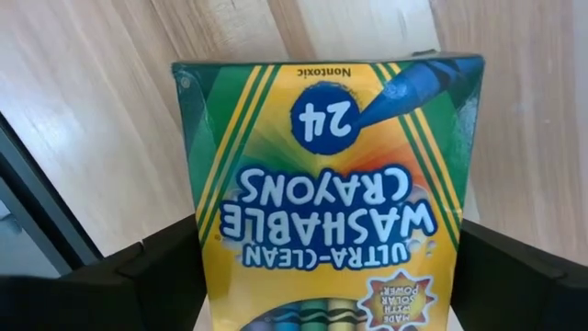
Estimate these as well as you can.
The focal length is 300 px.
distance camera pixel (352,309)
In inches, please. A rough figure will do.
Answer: 3
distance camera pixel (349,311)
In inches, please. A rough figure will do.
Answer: 3
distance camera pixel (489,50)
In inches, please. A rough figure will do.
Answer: 3
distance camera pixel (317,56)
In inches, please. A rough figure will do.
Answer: 3
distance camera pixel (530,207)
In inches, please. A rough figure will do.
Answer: 4
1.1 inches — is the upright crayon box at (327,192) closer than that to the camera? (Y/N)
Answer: N.
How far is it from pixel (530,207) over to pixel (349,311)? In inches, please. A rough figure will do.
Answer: 3
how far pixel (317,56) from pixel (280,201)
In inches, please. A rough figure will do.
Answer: 2
